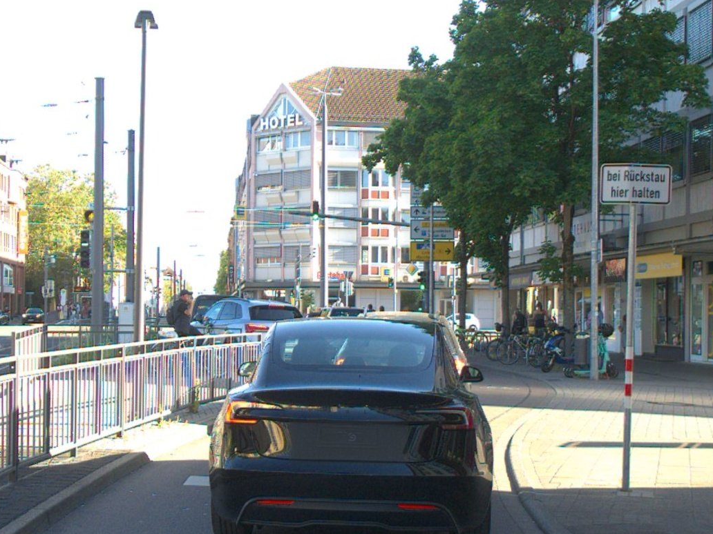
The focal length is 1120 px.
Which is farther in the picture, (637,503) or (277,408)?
(637,503)

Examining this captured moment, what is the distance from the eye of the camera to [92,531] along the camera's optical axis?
7.48m

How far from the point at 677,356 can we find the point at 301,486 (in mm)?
29846

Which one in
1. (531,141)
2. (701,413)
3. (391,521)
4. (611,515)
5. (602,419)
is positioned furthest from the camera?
(531,141)

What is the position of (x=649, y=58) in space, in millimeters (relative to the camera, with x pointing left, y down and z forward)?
(-8133, -5510, 31898)

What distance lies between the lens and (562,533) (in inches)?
309

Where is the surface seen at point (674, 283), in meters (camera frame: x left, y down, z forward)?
(-10.38, 0.54, 37.34)

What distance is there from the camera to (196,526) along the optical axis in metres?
7.80

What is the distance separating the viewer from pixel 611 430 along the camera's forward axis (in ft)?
47.2

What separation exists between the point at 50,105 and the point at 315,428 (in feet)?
69.0

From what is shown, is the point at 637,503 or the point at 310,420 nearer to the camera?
the point at 310,420

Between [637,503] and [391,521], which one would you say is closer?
[391,521]

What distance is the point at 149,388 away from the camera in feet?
40.5

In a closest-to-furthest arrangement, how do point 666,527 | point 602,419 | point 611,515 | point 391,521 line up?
1. point 391,521
2. point 666,527
3. point 611,515
4. point 602,419

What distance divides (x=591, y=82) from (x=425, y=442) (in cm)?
2275

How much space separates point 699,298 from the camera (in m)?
33.5

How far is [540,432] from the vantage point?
14.1m

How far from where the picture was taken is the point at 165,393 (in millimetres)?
12928

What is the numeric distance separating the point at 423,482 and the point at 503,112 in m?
23.0

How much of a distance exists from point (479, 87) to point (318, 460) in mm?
23590

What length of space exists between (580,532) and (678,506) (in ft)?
4.88

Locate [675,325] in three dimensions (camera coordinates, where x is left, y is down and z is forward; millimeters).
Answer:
(-10386, 1851, 37204)

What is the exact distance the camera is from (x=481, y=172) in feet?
93.7
